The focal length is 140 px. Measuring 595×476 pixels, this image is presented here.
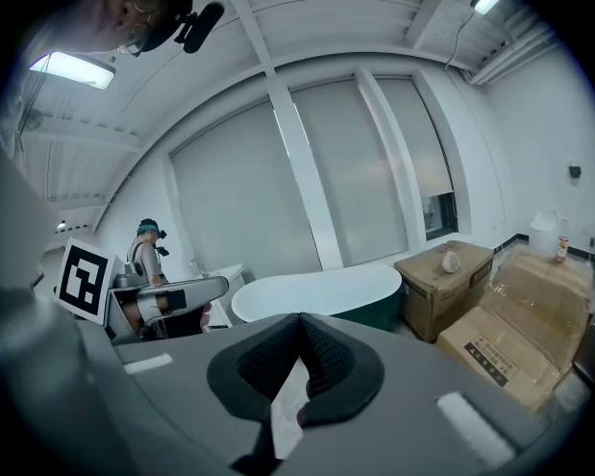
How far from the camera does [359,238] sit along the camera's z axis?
1.522 meters

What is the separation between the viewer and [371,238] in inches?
59.35

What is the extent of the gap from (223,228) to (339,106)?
1974 millimetres

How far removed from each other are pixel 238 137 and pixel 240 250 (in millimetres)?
1355

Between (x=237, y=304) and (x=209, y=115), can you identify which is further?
(x=209, y=115)

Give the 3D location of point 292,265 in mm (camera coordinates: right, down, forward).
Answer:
(-55, 319, 1636)

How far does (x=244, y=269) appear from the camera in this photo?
1.705 metres

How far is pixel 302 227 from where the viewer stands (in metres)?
1.554

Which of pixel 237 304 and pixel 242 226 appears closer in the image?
pixel 237 304

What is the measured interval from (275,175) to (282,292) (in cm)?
123.3

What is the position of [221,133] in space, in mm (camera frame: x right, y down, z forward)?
(-942, -1297, 1459)

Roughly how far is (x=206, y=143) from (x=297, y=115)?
3.921 feet

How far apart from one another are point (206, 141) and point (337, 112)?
5.374ft

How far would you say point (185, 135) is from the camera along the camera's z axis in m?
1.410

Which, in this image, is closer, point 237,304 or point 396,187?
point 237,304

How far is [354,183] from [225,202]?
4.816ft

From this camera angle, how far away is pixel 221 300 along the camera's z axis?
111.6 cm

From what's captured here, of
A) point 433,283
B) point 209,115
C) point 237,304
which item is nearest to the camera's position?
point 433,283

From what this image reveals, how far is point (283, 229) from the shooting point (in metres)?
1.578

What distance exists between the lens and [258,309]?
121.1cm

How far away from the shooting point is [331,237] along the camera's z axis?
54.36 inches

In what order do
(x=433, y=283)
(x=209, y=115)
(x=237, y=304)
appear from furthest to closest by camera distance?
(x=209, y=115) → (x=237, y=304) → (x=433, y=283)

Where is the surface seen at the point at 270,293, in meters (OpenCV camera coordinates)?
(-0.268, 0.553, 1.375)
